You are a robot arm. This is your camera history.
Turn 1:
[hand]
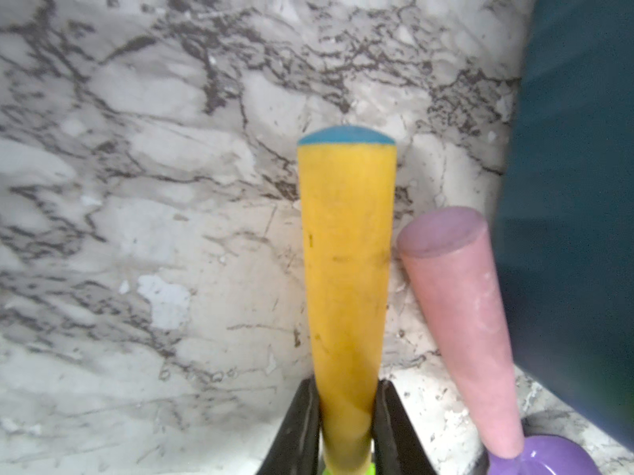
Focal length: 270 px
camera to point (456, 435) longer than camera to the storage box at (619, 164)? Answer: yes
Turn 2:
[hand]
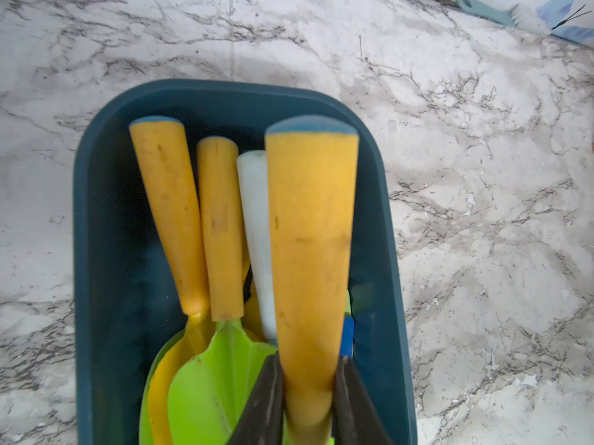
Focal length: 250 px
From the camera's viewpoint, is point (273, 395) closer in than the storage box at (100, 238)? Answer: yes
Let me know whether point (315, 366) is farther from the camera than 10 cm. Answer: no
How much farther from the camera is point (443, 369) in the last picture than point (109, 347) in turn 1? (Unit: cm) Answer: 14.2 cm
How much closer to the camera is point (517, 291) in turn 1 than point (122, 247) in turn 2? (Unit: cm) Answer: 5.4 cm
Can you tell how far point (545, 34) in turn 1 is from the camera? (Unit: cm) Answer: 9.2 cm
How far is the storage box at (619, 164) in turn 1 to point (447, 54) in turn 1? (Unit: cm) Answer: 6.5 cm
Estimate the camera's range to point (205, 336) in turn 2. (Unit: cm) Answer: 14.6 cm
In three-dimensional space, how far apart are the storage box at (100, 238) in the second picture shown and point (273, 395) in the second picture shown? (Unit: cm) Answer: 10.9 cm
